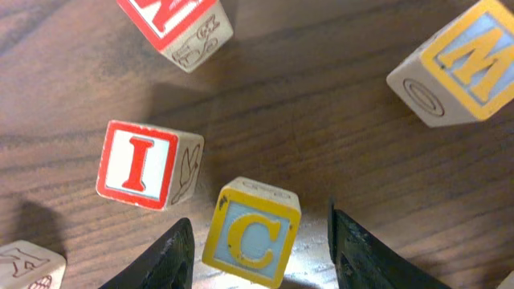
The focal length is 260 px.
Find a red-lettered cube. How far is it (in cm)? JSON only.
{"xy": [148, 169], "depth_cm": 9.7}
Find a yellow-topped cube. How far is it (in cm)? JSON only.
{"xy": [258, 213], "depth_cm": 9.0}
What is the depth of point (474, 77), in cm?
8.4
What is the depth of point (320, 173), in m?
0.119
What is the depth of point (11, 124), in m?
0.138
